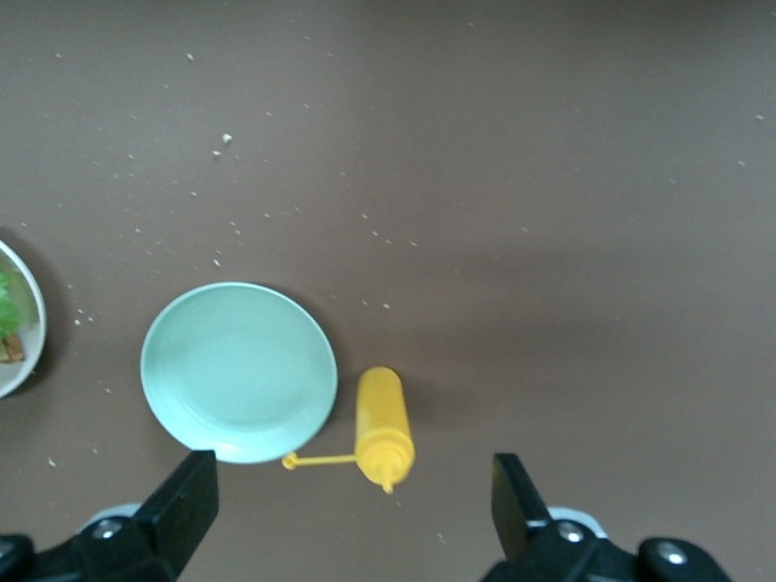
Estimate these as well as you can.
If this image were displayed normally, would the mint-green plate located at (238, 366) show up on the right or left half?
left
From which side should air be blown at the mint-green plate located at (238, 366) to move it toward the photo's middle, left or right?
left
